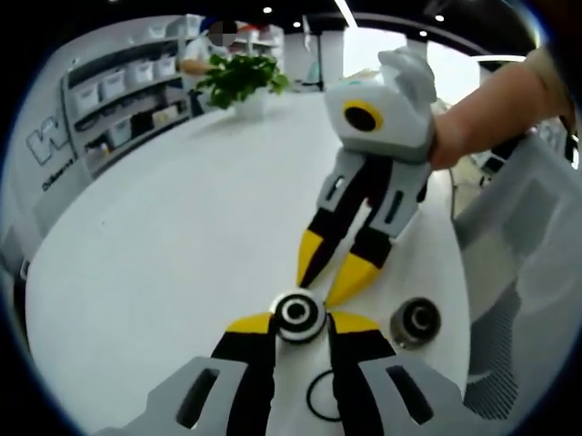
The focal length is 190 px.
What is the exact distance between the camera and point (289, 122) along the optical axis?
580mm

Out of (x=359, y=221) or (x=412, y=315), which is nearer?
(x=412, y=315)

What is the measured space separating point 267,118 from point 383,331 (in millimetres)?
731

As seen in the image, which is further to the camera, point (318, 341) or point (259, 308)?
point (259, 308)

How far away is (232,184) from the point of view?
0.964ft

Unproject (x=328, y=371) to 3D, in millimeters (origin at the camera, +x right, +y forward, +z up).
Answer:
(22, 107, -106)

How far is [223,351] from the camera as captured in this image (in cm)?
6.0

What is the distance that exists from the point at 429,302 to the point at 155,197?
428mm

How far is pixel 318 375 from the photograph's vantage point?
10.4 centimetres

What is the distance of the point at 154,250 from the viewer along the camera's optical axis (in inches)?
7.75

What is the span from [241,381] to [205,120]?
1.075m

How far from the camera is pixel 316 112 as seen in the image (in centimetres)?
69.9

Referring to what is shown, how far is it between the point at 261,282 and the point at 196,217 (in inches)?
5.56

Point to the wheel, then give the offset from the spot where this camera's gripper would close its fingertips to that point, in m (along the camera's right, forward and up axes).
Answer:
(299, 313), offset (-0.002, 0.011, -0.006)

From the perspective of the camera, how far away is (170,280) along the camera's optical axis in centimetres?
16.6

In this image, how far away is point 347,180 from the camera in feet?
0.511

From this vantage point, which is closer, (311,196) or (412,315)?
(412,315)

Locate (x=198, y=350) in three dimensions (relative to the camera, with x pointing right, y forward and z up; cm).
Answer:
(-8.1, 11.7, -10.4)
